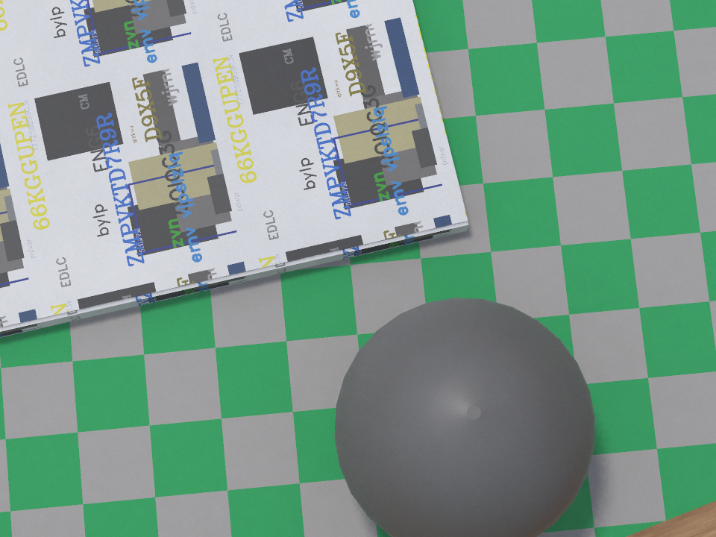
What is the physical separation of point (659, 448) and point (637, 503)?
0.053 feet

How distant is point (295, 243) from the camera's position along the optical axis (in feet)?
1.831

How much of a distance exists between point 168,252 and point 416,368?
92 mm

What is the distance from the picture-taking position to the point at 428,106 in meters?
0.566

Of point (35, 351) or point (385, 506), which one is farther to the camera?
point (35, 351)

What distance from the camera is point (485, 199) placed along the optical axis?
571mm

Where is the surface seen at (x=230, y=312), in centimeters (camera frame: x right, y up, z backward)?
(-3.5, -1.2, -56.4)

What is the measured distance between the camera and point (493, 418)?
0.493 meters

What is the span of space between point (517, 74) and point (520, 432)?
0.413ft

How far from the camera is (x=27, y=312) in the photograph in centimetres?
55.3

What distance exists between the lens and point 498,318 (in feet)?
1.674

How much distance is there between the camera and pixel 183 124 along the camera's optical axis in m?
0.564

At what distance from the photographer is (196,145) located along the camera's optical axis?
563 mm

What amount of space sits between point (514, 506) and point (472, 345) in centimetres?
4.1

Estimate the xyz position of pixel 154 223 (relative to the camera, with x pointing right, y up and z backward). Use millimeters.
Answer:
(-55, 12, -559)

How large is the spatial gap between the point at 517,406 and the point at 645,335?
0.082m

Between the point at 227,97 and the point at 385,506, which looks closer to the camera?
the point at 385,506

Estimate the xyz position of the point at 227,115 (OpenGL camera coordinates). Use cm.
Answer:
(-3.6, 4.2, -56.5)

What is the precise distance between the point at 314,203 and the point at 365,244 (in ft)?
0.059

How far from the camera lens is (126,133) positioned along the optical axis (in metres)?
0.563
